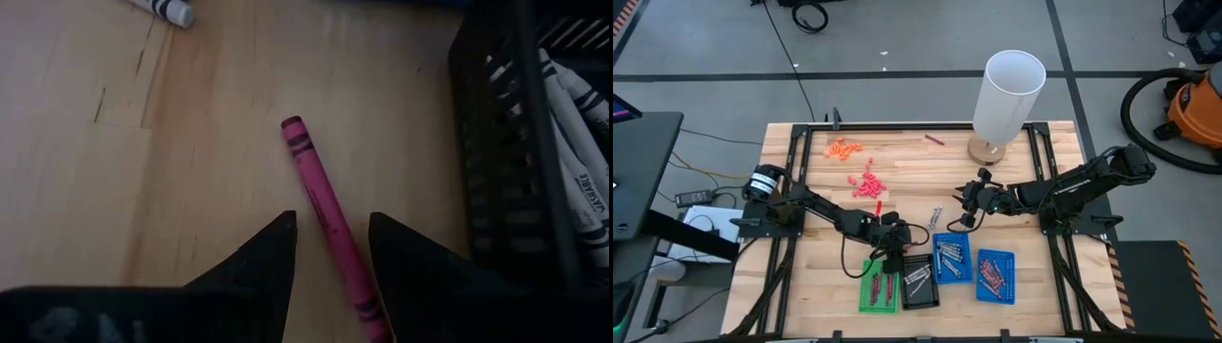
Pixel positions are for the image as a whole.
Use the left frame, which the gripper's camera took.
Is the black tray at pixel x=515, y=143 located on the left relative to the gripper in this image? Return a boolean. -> false
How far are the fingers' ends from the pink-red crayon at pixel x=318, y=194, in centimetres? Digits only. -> 1.3
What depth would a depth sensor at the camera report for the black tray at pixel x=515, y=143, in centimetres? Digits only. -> 8.3
